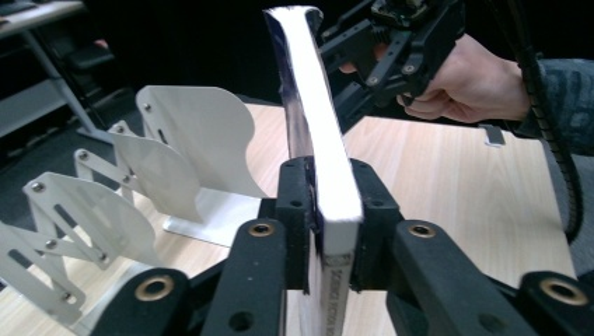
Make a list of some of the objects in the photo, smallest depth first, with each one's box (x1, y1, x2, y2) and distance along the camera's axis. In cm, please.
1. white metal bookend: [74, 148, 143, 203], 31.1 cm
2. white metal bookend: [0, 172, 163, 335], 31.3 cm
3. white metal bookend: [109, 122, 261, 246], 34.4 cm
4. white metal bookend: [136, 85, 265, 197], 37.3 cm

